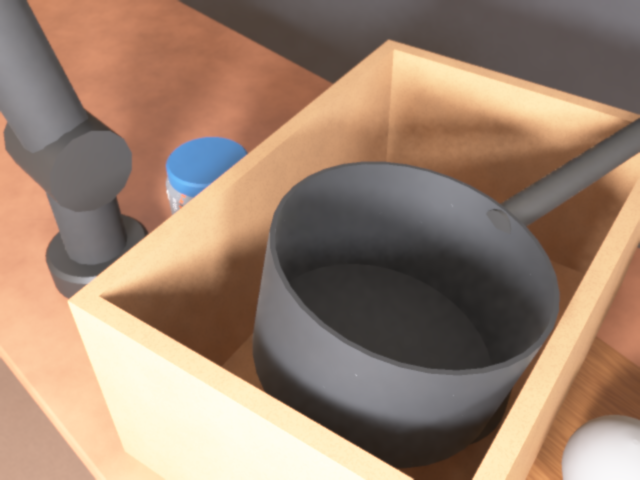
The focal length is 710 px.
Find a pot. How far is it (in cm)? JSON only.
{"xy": [410, 299], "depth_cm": 50.8}
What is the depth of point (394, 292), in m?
0.51
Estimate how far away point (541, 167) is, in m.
0.62
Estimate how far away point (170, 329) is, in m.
0.50
